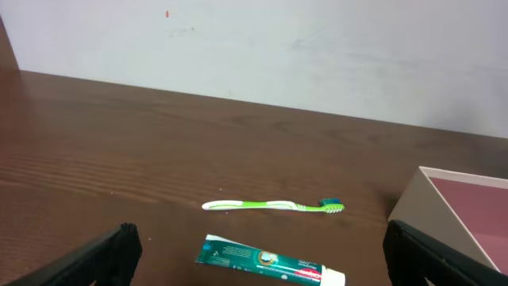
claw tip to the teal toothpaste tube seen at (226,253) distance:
18.4 cm
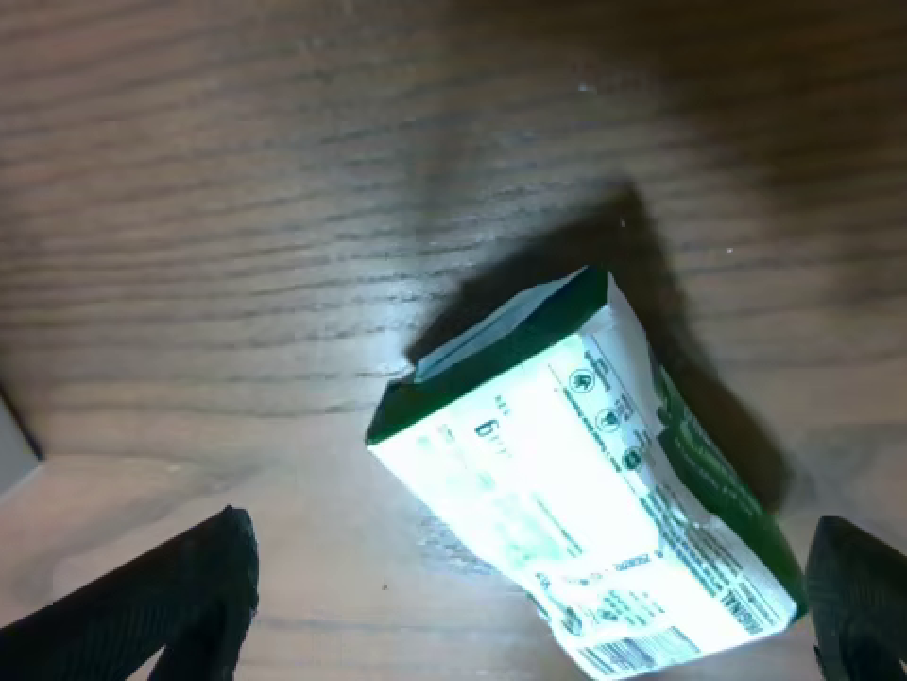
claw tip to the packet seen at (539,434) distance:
2.1 cm
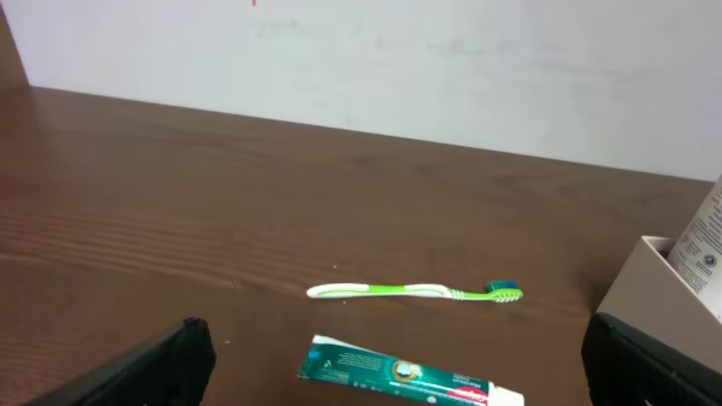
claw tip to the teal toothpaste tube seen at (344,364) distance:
18.4 cm
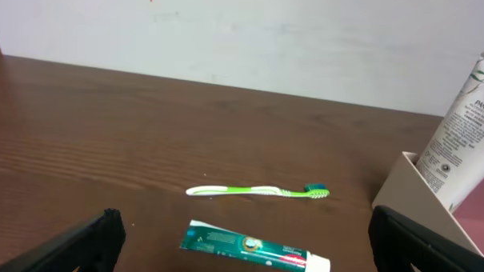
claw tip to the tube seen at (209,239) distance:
18.5 cm
